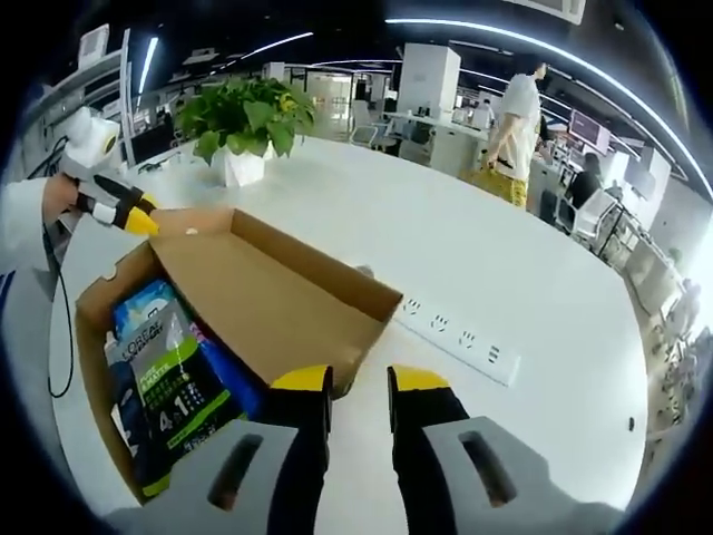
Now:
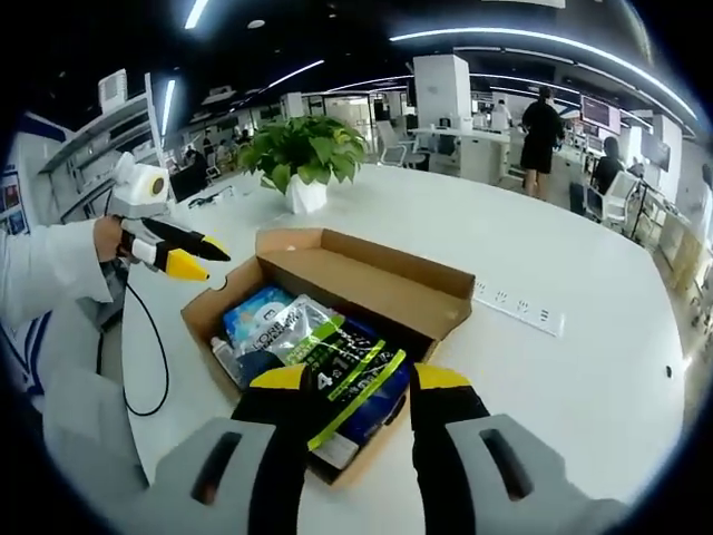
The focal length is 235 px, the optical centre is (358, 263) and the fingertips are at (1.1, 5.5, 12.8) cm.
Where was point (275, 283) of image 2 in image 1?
[165, 276]
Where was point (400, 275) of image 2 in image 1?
[312, 282]
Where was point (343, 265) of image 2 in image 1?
[248, 260]
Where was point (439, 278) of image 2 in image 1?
[357, 291]
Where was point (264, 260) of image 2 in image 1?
[152, 247]
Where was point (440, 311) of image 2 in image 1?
[347, 336]
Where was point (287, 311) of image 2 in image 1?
[156, 319]
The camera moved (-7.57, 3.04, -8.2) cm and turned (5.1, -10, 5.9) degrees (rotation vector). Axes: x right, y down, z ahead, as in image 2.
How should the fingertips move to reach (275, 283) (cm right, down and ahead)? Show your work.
Match in image 1: (165, 276)
Lens distortion: too large to triangulate
Estimated depth ≈ 35.2 cm
Right of the camera ≈ -12.9 cm
Down from the camera ≈ 3.1 cm
Offset = (right, down, depth) − fingertips = (-12.9, 3.1, 35.2) − (1.1, 5.5, 12.8) = (-14.0, -2.4, 22.4) cm
Between the fingers? no
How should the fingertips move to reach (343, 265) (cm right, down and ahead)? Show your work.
Match in image 1: (248, 260)
Lens distortion: too large to triangulate
Estimated depth ≈ 38.1 cm
Right of the camera = (x − centre x) × depth ÷ focal length = (343 − 358) × 38.1 ÷ 235 = -2.4 cm
Down from the camera = (y − centre y) × depth ÷ focal length = (265 − 263) × 38.1 ÷ 235 = 0.3 cm
Offset = (right, down, depth) − fingertips = (-2.4, 0.3, 38.1) − (1.1, 5.5, 12.8) = (-3.5, -5.2, 25.3) cm
Between the fingers? no
